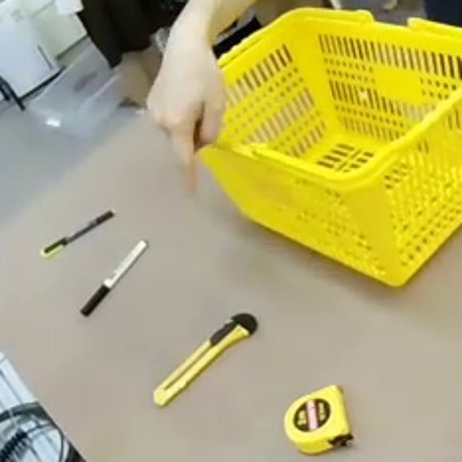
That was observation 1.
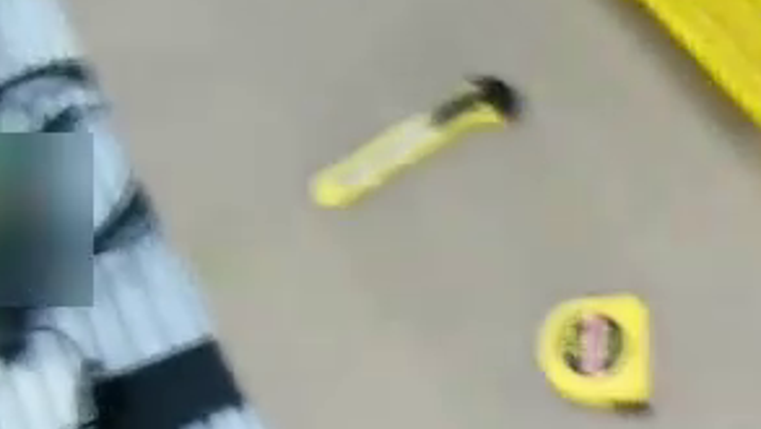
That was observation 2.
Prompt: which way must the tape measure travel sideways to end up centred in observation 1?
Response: Left.

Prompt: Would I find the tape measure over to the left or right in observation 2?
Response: Right.

